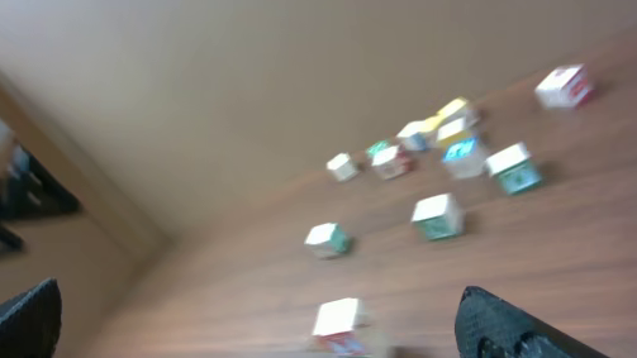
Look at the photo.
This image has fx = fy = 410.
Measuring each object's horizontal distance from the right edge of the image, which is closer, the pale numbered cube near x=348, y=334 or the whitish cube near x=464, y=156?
the whitish cube
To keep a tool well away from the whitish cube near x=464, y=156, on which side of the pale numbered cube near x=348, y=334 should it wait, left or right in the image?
left
